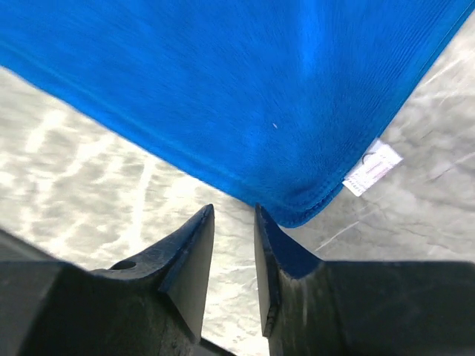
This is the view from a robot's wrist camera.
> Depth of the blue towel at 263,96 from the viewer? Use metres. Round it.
Approximately 0.14m.
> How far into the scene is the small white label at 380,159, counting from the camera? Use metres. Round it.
Roughly 0.14m.
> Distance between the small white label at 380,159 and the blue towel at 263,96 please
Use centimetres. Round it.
Best guess: 6cm.
